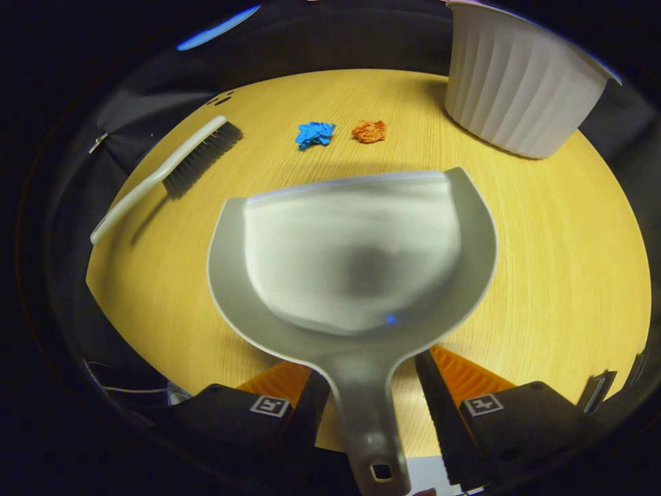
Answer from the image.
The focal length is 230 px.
Input: Is a grey dustpan in the frame? Return JSON.
Output: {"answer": true}
